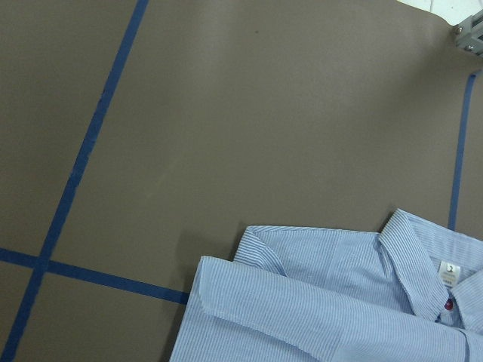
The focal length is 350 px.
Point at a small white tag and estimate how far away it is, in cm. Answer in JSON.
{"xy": [448, 271], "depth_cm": 38.2}
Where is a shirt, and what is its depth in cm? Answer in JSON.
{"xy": [388, 269], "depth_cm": 36.5}
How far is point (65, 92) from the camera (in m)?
0.318
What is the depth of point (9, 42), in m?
0.312
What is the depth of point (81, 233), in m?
0.303
